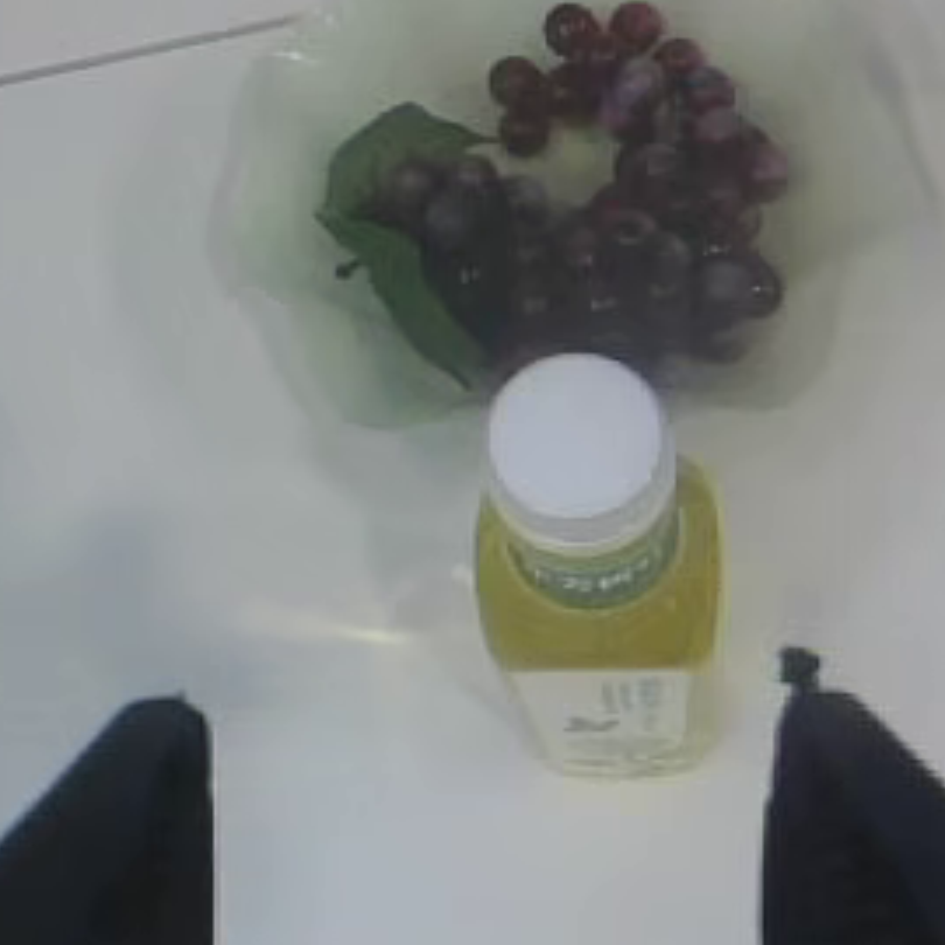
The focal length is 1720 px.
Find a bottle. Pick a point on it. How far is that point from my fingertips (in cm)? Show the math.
Where the fingertips would meet: pixel (487, 823), depth ≈ 12.0 cm
Bottle: pixel (596, 537), depth ≈ 36.1 cm
Ahead = object depth − fingertip depth = 36.1 − 12.0 = 24.1 cm
Right of the fingertips ≈ 2.7 cm
Down from the fingertips ≈ 0.4 cm
Distance = √(ahead² + right² + down²) = √(24.1² + 2.7² + 0.4²) = 24.3 cm
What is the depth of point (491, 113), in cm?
61.9
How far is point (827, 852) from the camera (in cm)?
10.2
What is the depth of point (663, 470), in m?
0.359
